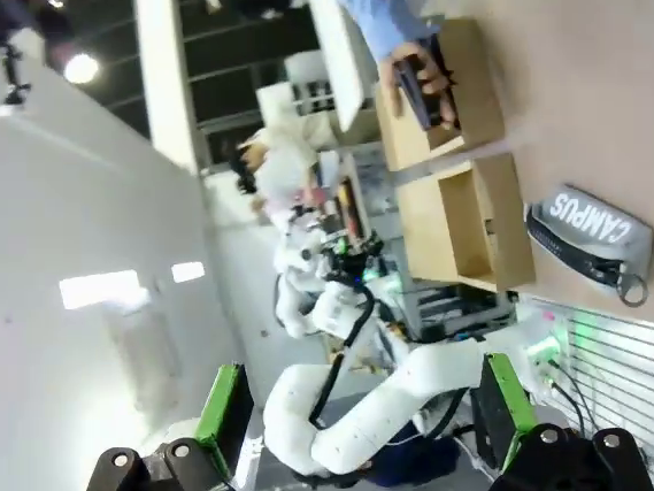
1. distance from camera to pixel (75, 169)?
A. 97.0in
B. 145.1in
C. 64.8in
A. 97.0in
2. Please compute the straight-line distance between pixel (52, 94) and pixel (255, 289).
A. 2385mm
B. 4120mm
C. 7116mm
B. 4120mm
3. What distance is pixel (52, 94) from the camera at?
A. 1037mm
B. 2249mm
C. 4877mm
B. 2249mm
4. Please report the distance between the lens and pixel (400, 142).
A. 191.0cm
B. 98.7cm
B. 98.7cm
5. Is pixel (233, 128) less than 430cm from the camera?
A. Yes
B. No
B. No
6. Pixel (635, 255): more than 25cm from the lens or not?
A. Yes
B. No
A. Yes
